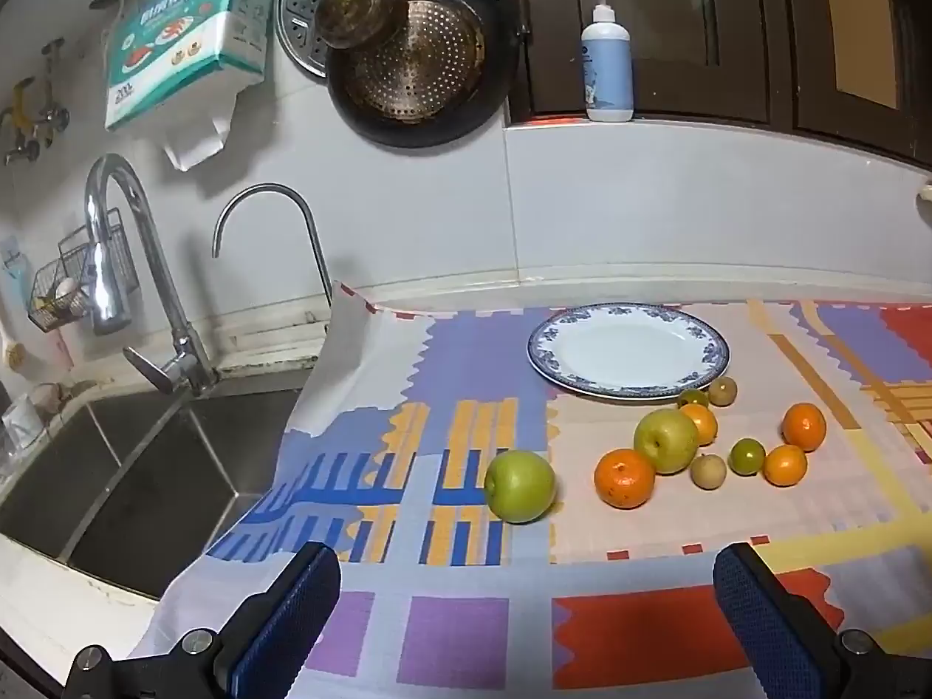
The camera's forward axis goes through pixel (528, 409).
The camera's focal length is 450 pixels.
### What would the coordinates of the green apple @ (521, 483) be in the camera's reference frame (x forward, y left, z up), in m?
(0.289, 0.003, -0.043)

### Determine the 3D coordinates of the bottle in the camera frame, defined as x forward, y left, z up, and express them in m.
(0.387, -0.090, 0.437)

